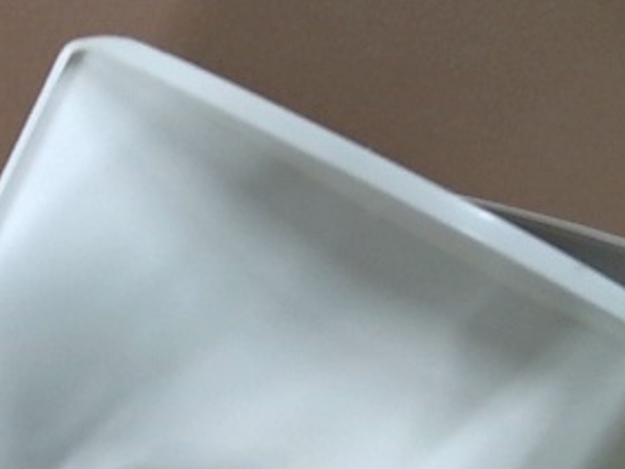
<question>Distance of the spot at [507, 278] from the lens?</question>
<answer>20.9 centimetres, roughly.</answer>
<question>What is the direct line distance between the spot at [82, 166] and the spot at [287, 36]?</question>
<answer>I get 9.9 centimetres.</answer>
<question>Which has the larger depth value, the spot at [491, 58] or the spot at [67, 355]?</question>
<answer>The spot at [491, 58].</answer>
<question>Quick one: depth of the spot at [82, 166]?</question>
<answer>I'd estimate 18.4 centimetres.</answer>
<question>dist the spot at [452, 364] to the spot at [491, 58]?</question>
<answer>About 11.4 centimetres.</answer>
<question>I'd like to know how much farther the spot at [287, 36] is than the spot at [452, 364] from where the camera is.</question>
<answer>I'd say 4.5 centimetres.</answer>
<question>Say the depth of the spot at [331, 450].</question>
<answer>It's about 21.7 centimetres away.</answer>
